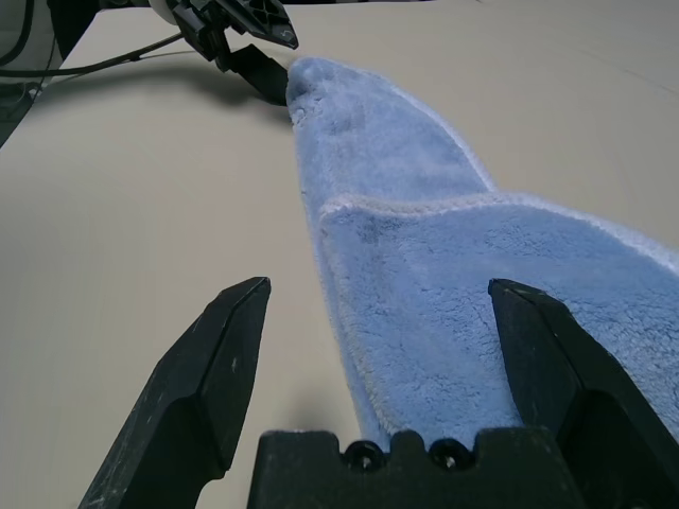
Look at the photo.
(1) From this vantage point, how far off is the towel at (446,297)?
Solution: 17.2 centimeters.
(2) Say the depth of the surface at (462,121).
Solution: 31.5 centimeters.
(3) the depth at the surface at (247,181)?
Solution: 26.7 centimeters.
